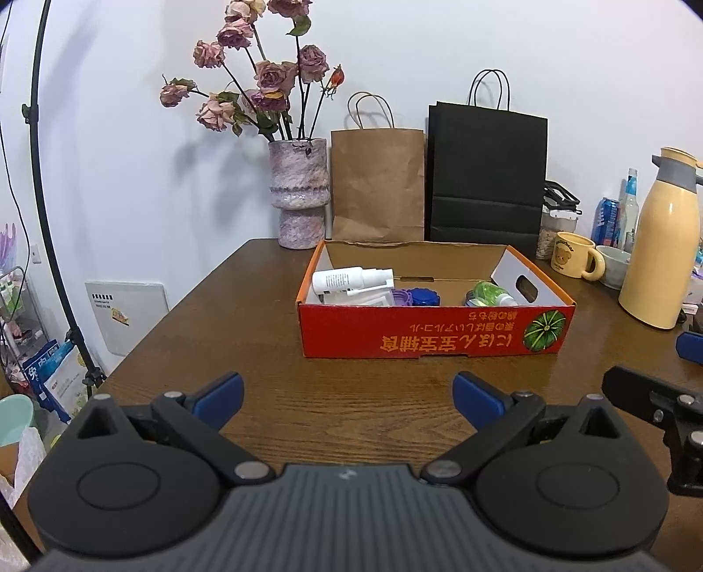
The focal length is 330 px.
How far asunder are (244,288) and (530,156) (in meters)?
0.629

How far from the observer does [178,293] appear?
0.949m

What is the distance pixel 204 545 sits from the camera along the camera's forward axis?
0.036m

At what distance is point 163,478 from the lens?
0.049 m

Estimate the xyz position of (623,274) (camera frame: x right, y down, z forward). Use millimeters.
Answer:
(567, -39, 502)

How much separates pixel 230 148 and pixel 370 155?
36.1 cm

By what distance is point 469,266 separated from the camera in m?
0.551

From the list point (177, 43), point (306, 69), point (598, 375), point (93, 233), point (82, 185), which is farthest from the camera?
point (93, 233)

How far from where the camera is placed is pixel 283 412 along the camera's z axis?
0.967 ft

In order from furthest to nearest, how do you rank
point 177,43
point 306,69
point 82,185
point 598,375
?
point 82,185 → point 177,43 → point 306,69 → point 598,375

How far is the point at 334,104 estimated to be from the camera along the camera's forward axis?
2.211 ft

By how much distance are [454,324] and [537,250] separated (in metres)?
0.485

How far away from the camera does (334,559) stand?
0.037 meters

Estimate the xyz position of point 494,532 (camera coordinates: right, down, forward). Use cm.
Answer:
(2.5, 4.0, 4.0)

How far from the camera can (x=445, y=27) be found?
554mm

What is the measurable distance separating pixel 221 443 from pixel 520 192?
2.348 feet

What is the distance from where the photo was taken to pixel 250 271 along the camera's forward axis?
2.009ft

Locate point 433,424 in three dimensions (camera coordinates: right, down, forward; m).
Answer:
(0.077, 0.120, 0.278)

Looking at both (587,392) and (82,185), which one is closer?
(587,392)

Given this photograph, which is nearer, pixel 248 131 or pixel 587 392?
pixel 587 392

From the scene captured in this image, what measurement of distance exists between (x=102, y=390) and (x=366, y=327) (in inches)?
12.87

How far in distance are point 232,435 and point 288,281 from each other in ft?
1.104

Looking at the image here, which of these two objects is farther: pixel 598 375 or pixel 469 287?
pixel 469 287
